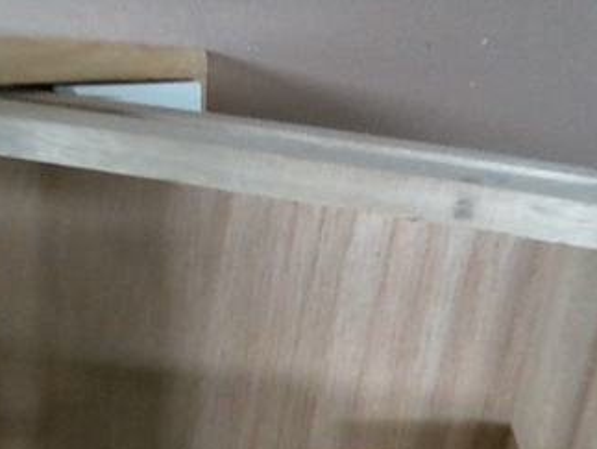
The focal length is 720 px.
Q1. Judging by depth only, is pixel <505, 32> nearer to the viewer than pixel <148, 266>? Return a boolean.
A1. false

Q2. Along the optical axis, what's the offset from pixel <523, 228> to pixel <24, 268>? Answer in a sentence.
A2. It's 6.2cm deeper.

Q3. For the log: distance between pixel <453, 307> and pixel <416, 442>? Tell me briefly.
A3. Around 4.1cm, point to point.

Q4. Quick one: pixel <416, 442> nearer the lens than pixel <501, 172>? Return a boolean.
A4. false

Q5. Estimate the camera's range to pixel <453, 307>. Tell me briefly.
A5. 18.3cm.

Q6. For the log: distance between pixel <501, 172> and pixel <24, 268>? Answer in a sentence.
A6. I'd say 12.4cm.

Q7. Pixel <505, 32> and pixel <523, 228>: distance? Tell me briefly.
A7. ~18.7cm

